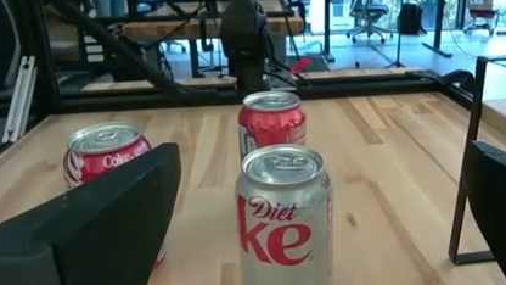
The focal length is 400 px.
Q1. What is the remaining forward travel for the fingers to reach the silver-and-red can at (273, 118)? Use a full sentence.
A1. Along where the gripper points, the separation between its tips and the silver-and-red can at (273, 118) is 9.1 in.

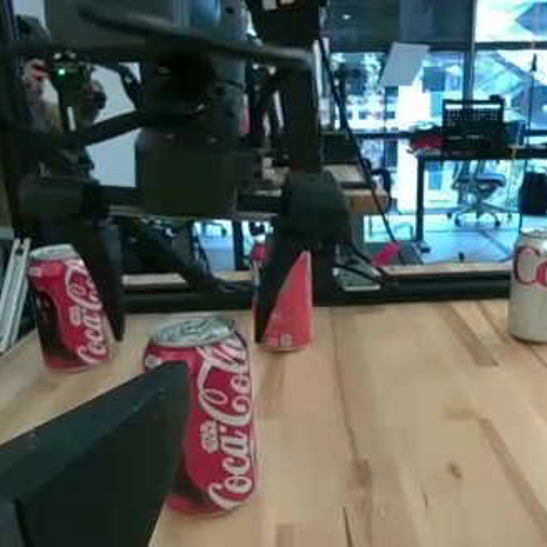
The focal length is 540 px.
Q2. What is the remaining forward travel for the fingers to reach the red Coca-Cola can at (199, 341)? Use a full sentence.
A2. Along where the gripper points, the separation between its tips and the red Coca-Cola can at (199, 341) is 8.1 in.

